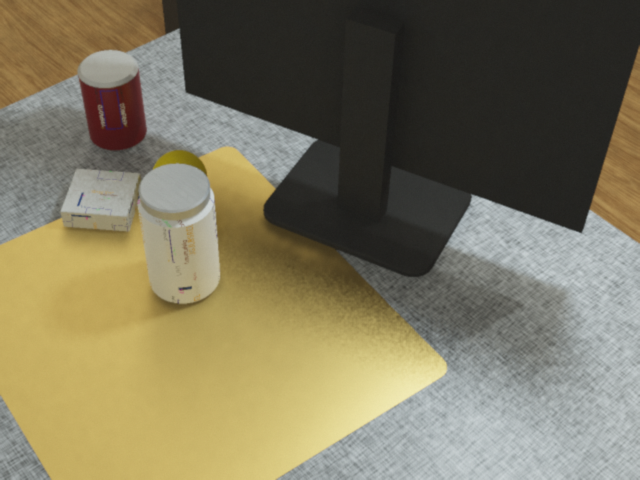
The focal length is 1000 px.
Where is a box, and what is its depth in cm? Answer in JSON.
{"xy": [101, 200], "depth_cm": 118.9}
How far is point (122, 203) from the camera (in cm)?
118.6
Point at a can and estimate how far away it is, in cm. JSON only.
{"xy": [113, 100], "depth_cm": 122.5}
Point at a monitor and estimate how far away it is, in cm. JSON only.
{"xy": [420, 108], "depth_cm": 108.2}
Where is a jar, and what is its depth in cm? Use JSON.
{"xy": [179, 233], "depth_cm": 102.9}
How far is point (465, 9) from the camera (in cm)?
97.3
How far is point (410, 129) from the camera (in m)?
1.11
